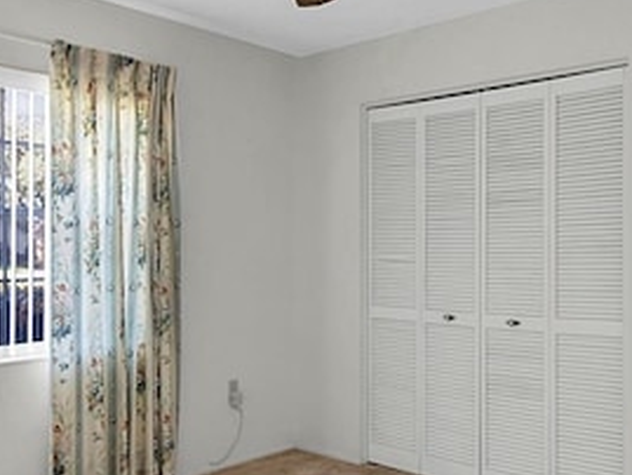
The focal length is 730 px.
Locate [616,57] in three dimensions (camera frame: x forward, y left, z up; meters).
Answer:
(3.24, -1.36, 0.80)

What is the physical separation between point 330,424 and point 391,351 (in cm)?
67

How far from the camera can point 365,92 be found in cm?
432

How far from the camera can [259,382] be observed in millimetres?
4402

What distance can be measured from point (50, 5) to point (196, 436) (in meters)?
2.31

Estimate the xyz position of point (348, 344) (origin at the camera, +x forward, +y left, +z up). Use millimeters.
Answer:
(4424, -211, -655)

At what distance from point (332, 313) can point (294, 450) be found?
89 centimetres

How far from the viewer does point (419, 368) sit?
408 centimetres

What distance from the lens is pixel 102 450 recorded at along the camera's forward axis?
3.56 m

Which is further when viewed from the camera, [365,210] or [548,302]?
[365,210]

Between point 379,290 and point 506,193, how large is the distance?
101 centimetres

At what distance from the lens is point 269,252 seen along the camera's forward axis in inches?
178

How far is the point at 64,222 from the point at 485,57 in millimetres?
2210

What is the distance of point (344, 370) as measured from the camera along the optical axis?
4.45 metres

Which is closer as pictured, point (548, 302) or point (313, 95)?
point (548, 302)

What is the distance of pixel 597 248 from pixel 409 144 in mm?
1260

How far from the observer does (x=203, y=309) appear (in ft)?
13.6

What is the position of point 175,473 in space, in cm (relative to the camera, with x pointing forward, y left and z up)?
(391, 74, -126)

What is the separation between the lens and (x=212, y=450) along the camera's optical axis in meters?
4.14

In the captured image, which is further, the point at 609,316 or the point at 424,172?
the point at 424,172

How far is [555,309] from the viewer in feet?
11.4
